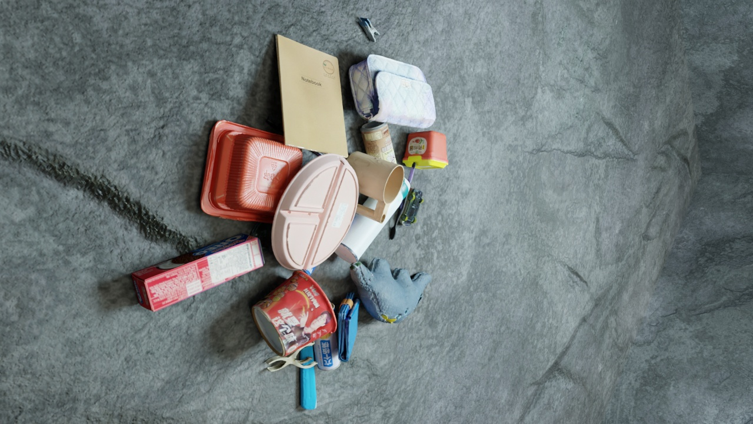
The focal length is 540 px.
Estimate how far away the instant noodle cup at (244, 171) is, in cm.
93.4
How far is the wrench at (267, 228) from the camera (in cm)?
104.6
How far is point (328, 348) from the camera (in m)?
1.09
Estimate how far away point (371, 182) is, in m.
1.06
